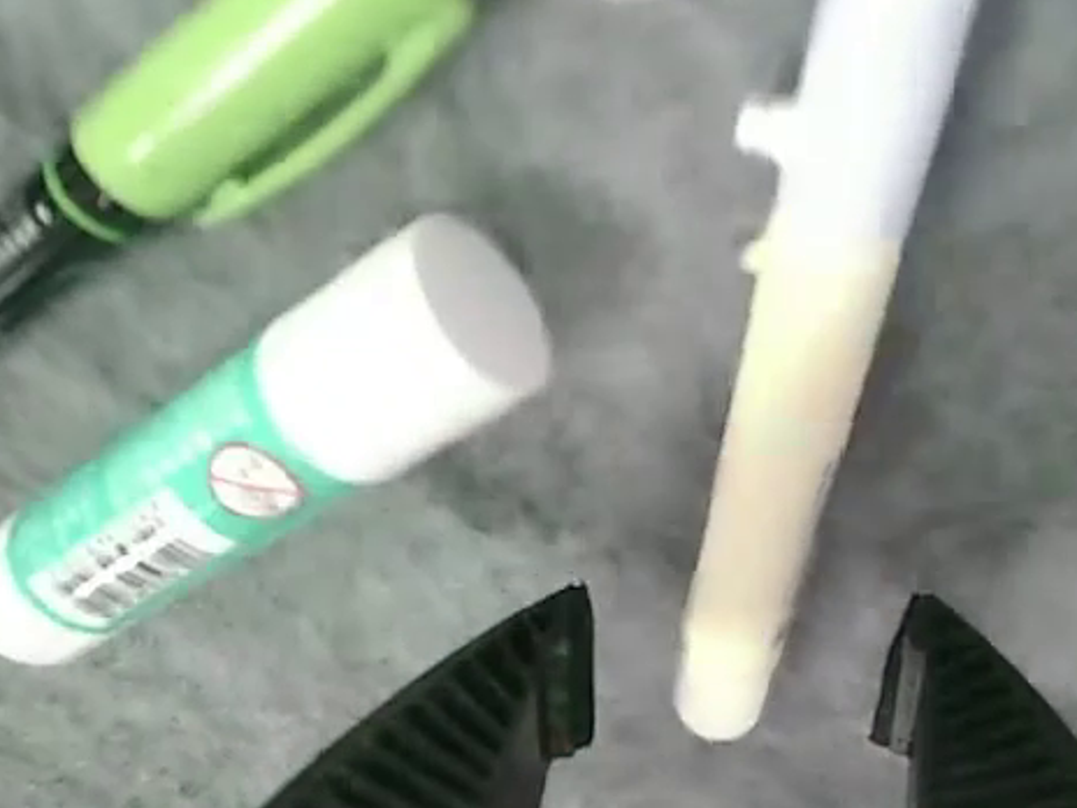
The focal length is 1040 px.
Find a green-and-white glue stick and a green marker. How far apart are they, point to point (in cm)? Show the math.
Green-and-white glue stick: at (421, 342), depth ≈ 10.1 cm
Green marker: at (340, 12), depth ≈ 9.2 cm
Difference in the image plane ≈ 2.8 cm
Depth difference = 10.1 − 9.2 = 0.9 cm
Total distance = √(difference in the image plane² + depth difference²) = √(2.8² + 0.9²) = 2.9 cm
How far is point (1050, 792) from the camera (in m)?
0.10
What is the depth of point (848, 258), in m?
0.10
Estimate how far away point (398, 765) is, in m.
0.10
